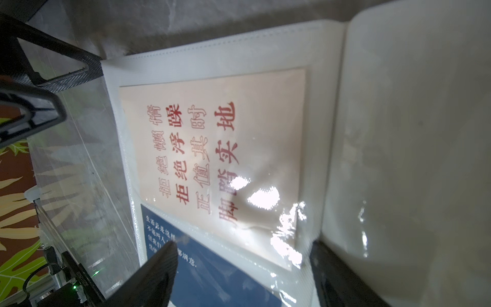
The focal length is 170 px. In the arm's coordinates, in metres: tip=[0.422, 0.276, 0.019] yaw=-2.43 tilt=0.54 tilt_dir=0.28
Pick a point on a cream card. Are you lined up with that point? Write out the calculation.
Cream card: pixel (217, 131)
Where the gripper would land: (249, 244)
Error right in the image ≈ -0.018 m
Error up in the image ≈ 0.060 m
Image right, in the arm's axes = (cos(yaw), sin(yaw)) = (cos(-2.43), sin(-2.43)) = (-0.757, -0.653)
Image up, in the arm's axes = (-sin(yaw), cos(yaw)) = (0.653, -0.757)
Move = error right × image right + error up × image up = -0.018 × (-0.757, -0.653) + 0.060 × (0.653, -0.757) = (0.053, -0.034) m
Goal = tip + move = (0.422, 0.276) + (0.053, -0.034) = (0.475, 0.242) m
Distance to move = √(0.053² + (-0.034)²) = 0.063 m
Lined up (within 0.02 m)? 0.063 ≥ 0.02, so no
